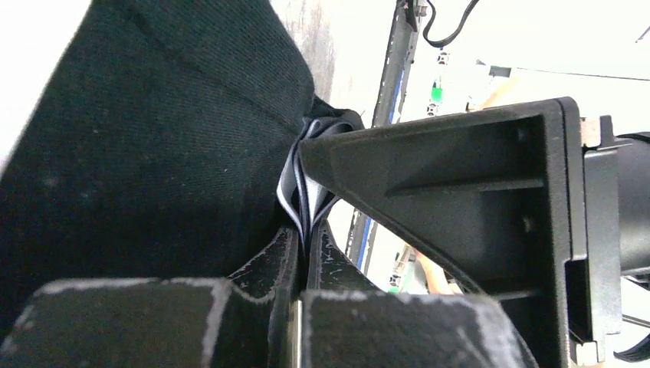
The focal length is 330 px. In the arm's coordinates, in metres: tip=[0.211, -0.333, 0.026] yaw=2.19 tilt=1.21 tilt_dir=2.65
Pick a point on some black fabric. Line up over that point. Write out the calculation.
Black fabric: at (139, 183)
Where the gripper would land: (310, 224)
Offset right in the image ~ -0.072 m
Offset up in the image ~ 0.052 m
Image right, in the arm's axes = (cos(yaw), sin(yaw)) = (cos(2.19), sin(2.19)) = (-0.580, 0.814)
Image up, in the arm's axes = (-sin(yaw), cos(yaw)) = (-0.814, -0.580)
Move = offset right * image right + offset up * image up = -0.072 * (-0.580, 0.814) + 0.052 * (-0.814, -0.580) = (-0.001, -0.089) m
New position = tip + move = (0.211, -0.333) + (-0.001, -0.089) = (0.210, -0.422) m
Length of the move = sqrt((-0.001)**2 + (-0.089)**2) = 0.089 m
Lined up to begin with (within 0.02 m)? 0.089 >= 0.02, so no
